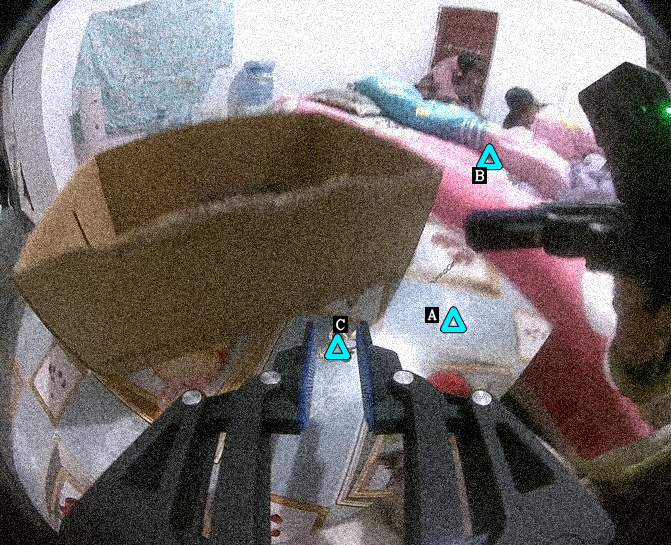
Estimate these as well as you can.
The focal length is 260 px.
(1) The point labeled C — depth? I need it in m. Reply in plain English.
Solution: Somewhere near 0.184 metres.
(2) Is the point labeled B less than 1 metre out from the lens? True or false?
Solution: True.
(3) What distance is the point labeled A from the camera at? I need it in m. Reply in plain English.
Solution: Somewhere near 0.216 metres.
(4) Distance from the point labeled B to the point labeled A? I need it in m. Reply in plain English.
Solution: Estimated: 0.624 metres.
